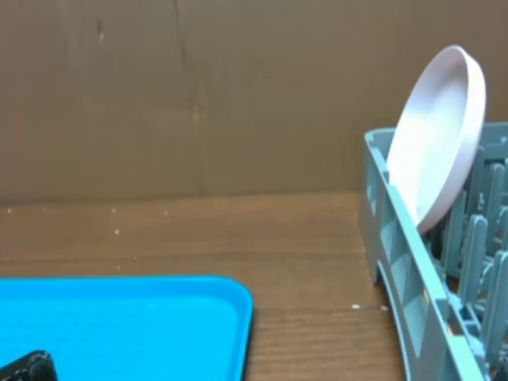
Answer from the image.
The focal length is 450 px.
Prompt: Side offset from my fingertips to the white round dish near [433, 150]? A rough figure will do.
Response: Right by 0.16 metres

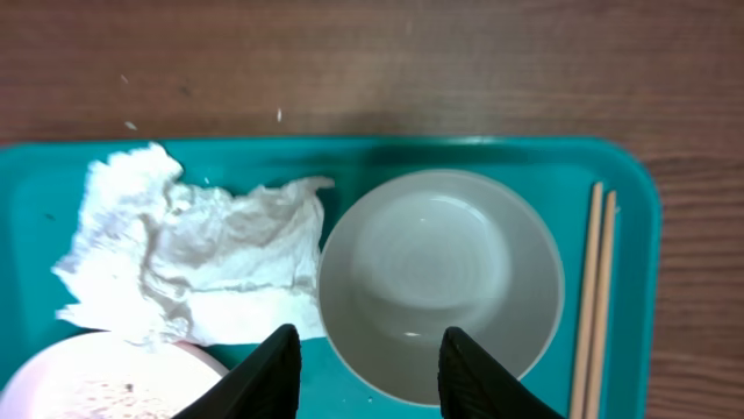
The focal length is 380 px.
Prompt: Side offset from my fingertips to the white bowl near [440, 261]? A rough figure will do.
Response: Right by 0.04 metres

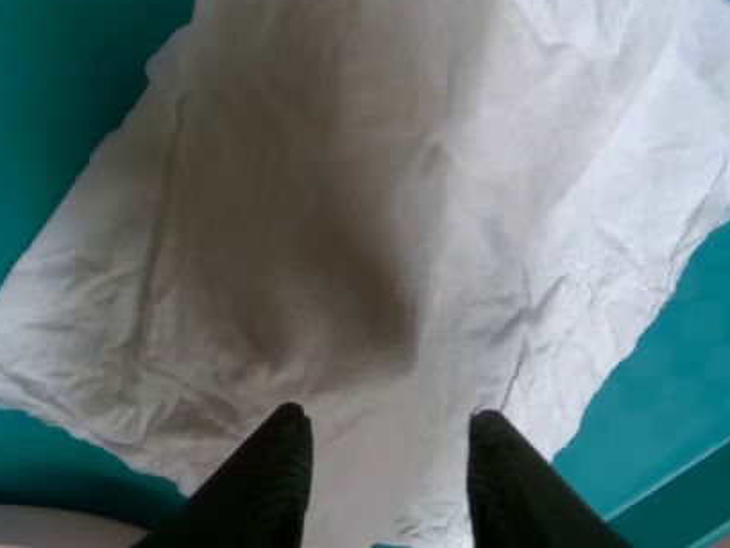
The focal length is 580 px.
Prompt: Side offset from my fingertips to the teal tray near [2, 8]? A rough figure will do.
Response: Left by 0.07 metres

